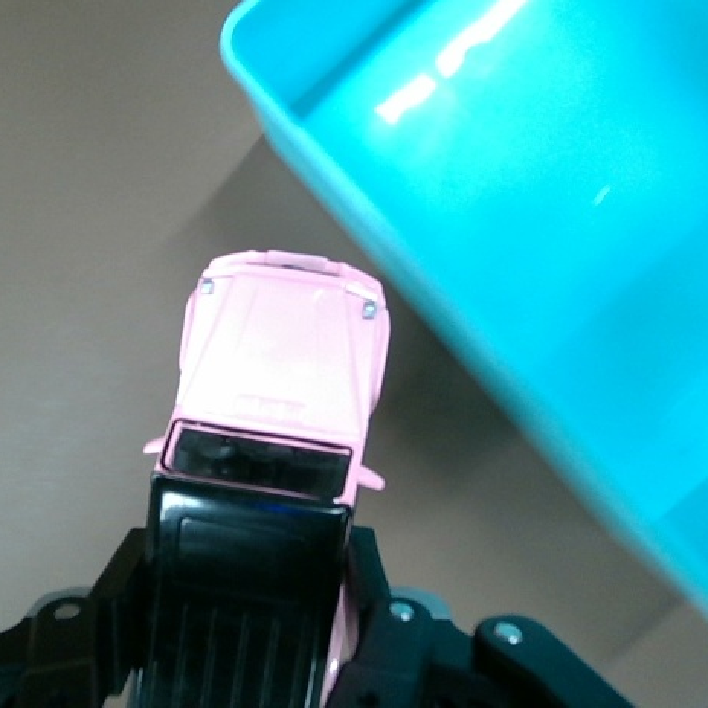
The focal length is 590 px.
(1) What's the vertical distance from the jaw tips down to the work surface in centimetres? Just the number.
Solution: 10.4
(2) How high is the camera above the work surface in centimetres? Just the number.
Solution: 26.5
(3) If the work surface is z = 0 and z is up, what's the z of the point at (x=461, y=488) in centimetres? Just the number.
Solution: 0.0
